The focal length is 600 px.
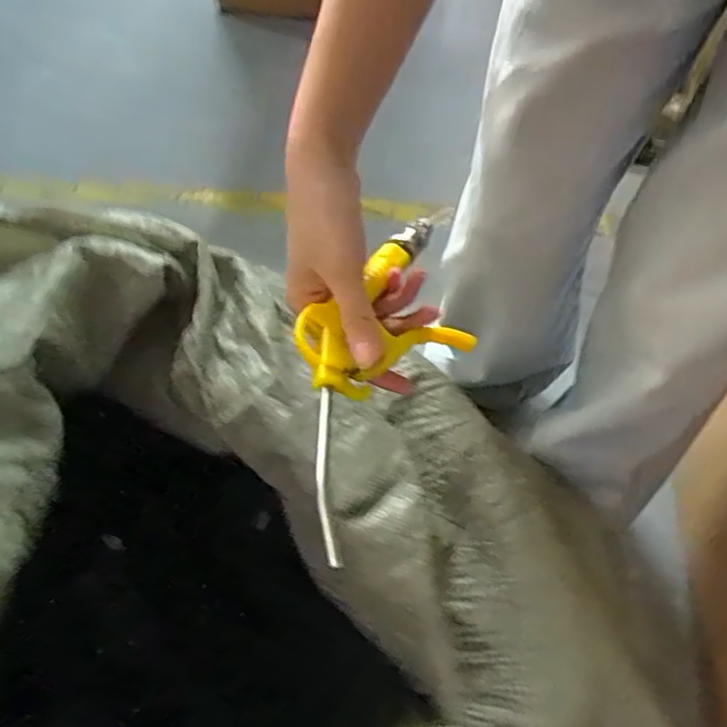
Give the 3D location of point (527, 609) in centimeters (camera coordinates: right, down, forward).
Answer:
(15.8, 23.7, 58.3)

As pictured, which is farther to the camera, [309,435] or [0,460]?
[309,435]

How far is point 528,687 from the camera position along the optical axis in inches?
22.01

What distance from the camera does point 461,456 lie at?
24.43 inches

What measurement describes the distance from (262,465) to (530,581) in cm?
29.1

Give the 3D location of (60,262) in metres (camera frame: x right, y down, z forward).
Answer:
(-0.243, -0.081, 0.486)

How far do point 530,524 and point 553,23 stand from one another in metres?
0.443

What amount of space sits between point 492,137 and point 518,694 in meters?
0.494

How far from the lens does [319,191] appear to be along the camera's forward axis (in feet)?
1.116

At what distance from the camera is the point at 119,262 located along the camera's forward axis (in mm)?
487

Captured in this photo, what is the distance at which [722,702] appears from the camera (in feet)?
2.266

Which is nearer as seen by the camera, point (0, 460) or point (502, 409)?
point (0, 460)

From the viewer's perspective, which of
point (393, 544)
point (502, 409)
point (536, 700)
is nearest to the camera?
point (393, 544)

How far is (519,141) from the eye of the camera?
473mm

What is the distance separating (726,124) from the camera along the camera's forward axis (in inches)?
16.25

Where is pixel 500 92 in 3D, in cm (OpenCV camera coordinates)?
(10.8, -21.5, 48.0)

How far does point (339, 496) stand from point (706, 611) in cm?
51.4

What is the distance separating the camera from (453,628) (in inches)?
23.10

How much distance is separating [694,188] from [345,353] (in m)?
0.298

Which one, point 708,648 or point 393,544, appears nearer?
point 393,544

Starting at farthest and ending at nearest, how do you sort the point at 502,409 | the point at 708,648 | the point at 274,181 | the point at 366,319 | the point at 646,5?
the point at 274,181 → the point at 502,409 → the point at 708,648 → the point at 646,5 → the point at 366,319

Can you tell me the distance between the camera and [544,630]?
576 millimetres

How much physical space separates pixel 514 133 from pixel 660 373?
0.755ft
